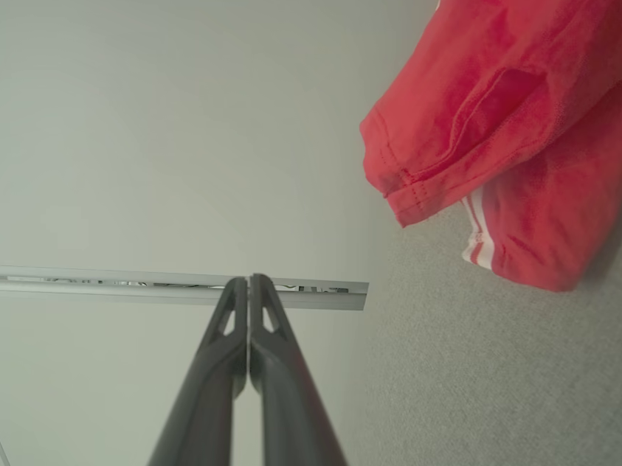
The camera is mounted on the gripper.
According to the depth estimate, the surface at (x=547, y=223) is 17.2 centimetres from the camera.
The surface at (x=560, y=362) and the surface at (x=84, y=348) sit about 77.9 centimetres from each other.
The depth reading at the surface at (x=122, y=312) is 65.5 centimetres.
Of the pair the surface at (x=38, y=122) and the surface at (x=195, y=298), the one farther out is the surface at (x=195, y=298).
